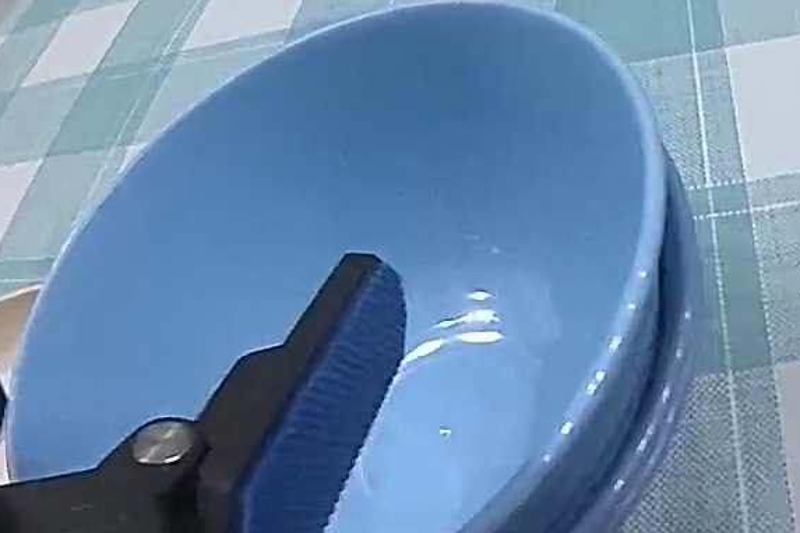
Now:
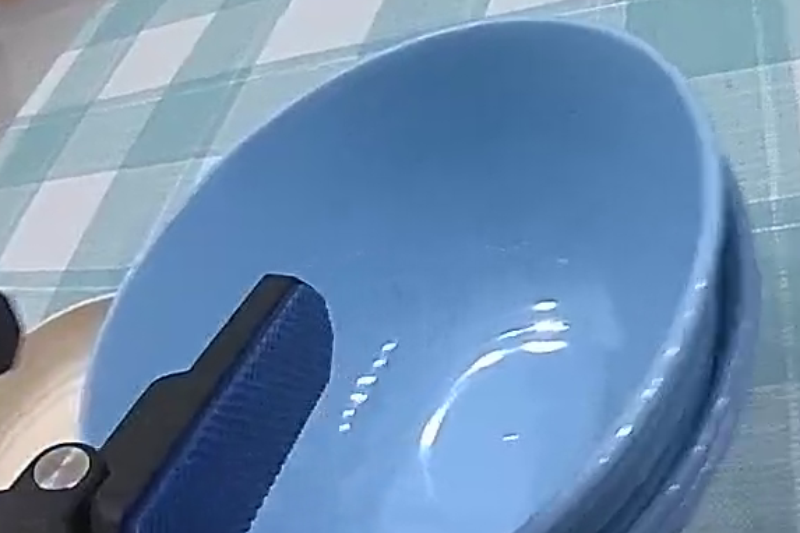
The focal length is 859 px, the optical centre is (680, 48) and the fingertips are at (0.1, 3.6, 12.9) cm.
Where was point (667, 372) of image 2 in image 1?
[611, 363]
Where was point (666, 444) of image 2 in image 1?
[611, 437]
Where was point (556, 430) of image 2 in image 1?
[492, 424]
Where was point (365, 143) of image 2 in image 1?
[301, 126]
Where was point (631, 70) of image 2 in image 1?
[571, 53]
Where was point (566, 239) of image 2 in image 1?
[502, 226]
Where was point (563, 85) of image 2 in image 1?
[501, 68]
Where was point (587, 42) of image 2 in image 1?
[525, 25]
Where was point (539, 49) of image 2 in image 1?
[477, 31]
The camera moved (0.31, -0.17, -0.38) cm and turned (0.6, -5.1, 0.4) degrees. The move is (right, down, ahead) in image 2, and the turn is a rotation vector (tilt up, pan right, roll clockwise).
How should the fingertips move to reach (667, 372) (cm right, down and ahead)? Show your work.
Same point in image 1: (611, 363)
Lens distortion: too large to triangulate
Estimated depth ~ 12.8 cm
Right of the camera ~ -0.2 cm
Down from the camera ~ 5.1 cm
Offset = (right, down, depth) - fingertips = (-0.2, 5.1, 12.8) - (0.1, 3.6, 12.9) = (-0.3, 1.5, -0.1) cm
If I closed now, would that point be between the fingertips? maybe
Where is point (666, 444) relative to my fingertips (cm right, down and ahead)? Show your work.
Same point in image 1: (611, 437)
Lens distortion: too large to triangulate
Estimated depth ~ 13.2 cm
Right of the camera ~ -0.2 cm
Down from the camera ~ 6.6 cm
Offset = (right, down, depth) - fingertips = (-0.2, 6.6, 13.2) - (0.1, 3.6, 12.9) = (-0.3, 3.0, 0.3) cm
If I closed now, would that point be between the fingertips? no
